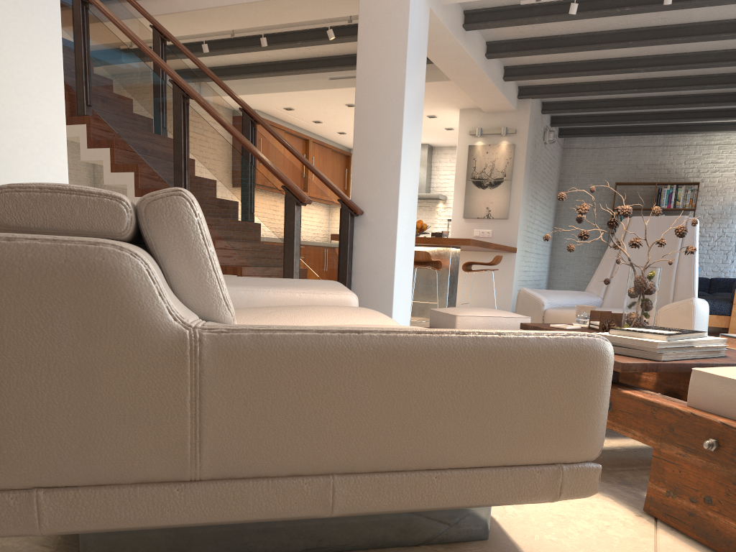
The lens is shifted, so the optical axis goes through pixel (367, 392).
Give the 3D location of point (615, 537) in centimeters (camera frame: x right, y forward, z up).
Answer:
(61, 154, -35)

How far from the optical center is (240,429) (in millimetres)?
1005

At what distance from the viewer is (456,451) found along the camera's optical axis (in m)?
1.12

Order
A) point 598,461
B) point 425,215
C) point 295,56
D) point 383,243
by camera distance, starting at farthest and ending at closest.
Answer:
point 425,215 > point 295,56 > point 383,243 > point 598,461

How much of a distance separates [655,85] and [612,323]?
6928 millimetres

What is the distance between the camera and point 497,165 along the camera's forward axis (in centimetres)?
882

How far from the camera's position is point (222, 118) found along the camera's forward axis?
15.3ft

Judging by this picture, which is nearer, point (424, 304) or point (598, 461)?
point (598, 461)

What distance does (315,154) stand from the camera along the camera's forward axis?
37.2 feet

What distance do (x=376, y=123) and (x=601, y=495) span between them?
4226 millimetres

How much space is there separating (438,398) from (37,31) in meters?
2.03

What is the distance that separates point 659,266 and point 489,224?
5.45 meters

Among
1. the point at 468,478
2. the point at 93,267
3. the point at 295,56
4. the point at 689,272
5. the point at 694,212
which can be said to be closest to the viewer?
the point at 93,267

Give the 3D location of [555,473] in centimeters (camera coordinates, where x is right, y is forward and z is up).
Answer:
(36, 119, -15)

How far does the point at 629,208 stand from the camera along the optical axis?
2.26 m

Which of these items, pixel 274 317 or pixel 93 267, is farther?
pixel 274 317

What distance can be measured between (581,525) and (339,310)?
1.26 metres

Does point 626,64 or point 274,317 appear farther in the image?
point 626,64

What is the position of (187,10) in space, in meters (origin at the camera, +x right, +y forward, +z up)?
(-1.71, 5.94, 3.63)

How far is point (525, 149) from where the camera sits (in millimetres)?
8659

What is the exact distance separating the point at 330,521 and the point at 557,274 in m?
11.5

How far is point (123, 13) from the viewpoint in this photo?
19.5 feet

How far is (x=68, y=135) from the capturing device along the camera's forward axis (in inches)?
206
